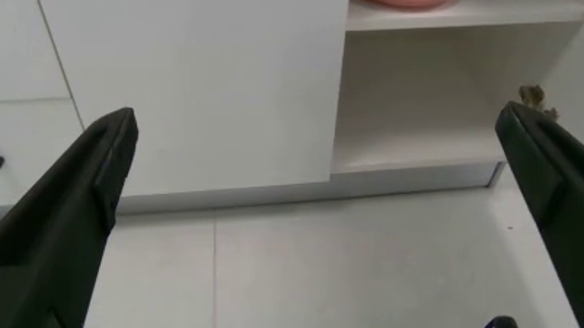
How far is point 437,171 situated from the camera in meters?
0.96

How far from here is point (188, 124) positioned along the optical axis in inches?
28.66

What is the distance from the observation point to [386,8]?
705mm

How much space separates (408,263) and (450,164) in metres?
0.20

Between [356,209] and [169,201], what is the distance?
1.177 feet

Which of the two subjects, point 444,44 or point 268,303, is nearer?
point 268,303

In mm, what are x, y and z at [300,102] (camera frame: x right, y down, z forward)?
(14, -92, 721)

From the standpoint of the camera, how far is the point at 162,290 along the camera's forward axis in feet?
2.68

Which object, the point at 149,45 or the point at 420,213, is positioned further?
the point at 420,213

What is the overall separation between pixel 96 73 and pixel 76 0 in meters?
0.10

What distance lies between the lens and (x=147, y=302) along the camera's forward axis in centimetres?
80.1

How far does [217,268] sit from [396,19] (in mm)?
510

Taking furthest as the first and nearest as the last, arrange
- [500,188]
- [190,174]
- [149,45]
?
[500,188]
[190,174]
[149,45]

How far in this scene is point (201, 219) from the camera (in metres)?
0.92

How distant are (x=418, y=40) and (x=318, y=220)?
1.639 ft

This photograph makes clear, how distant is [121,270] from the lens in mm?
838

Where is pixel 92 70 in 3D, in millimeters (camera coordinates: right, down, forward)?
(-274, -128, 652)

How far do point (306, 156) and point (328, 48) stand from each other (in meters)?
0.20

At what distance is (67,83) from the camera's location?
0.66 metres

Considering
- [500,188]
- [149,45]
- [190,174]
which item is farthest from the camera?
[500,188]

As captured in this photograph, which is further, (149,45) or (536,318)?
(536,318)

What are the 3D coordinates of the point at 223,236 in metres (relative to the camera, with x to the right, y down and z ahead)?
(-0.126, 0.135, 0.891)

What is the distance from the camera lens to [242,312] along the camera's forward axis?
31.33 inches
